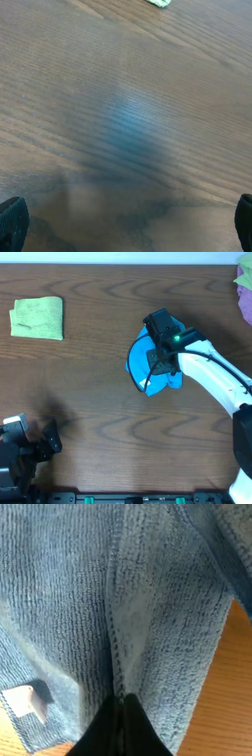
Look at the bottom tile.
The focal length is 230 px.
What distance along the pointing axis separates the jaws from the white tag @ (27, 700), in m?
around 0.04 m
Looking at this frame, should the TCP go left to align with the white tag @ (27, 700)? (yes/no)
yes
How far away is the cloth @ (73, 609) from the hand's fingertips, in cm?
around 7 cm
